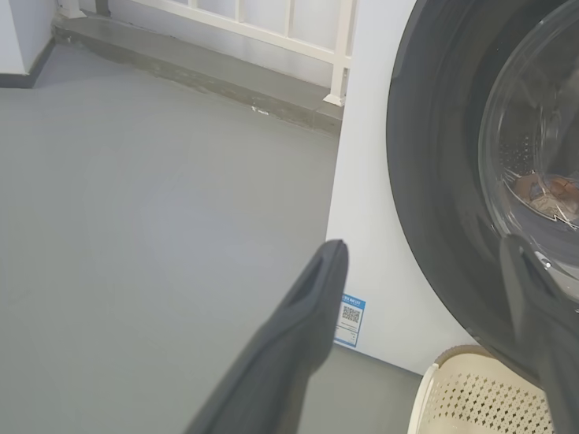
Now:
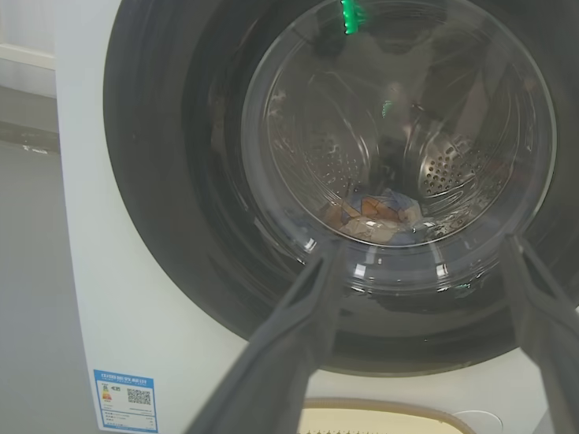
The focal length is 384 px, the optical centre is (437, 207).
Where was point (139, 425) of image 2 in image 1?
[344, 338]
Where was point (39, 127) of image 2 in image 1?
[264, 92]
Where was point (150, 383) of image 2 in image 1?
[362, 304]
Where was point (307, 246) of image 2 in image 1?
[510, 215]
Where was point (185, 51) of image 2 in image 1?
[460, 42]
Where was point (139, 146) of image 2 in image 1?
[410, 116]
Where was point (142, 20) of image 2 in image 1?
[435, 16]
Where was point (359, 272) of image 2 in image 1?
[551, 246]
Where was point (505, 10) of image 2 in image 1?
out of view
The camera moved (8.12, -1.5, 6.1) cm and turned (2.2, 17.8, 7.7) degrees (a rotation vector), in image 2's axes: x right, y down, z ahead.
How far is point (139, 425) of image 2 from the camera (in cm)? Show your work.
Same point in image 1: (344, 338)
Lens distortion: too large to triangulate
Depth by eye ≈ 46.0 cm
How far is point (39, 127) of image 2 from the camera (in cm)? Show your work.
Same point in image 1: (264, 92)
Lens distortion: too large to triangulate
Depth by eye ≈ 92.6 cm
